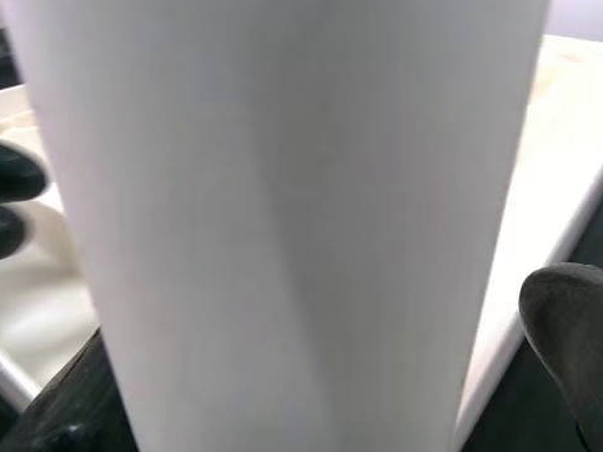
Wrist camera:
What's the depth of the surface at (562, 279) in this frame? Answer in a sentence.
From where the picture was taken, the surface at (562, 279) is about 8.4cm away.
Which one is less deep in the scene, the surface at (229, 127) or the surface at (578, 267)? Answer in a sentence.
Between the surface at (229, 127) and the surface at (578, 267), the lens is nearest to the surface at (229, 127).
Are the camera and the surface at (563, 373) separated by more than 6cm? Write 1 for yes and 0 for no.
1
